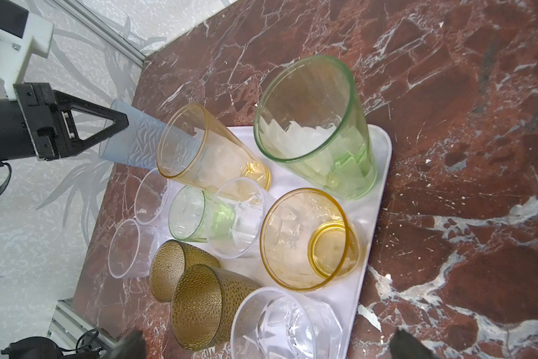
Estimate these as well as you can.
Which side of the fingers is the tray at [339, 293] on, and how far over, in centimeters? right: 7.8 cm
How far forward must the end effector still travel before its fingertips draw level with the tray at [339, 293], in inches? 5.4 in
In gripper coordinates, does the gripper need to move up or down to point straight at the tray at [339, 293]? down
